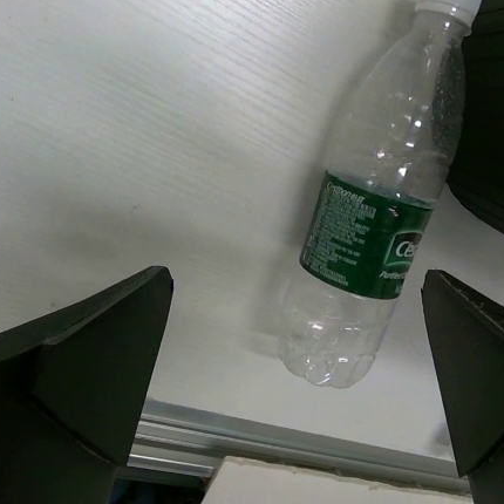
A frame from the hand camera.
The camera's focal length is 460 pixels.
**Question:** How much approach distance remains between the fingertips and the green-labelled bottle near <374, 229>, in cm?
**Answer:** 6.8 cm.

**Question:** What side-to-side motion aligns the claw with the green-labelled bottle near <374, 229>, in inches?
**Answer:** Right 1.5 in.

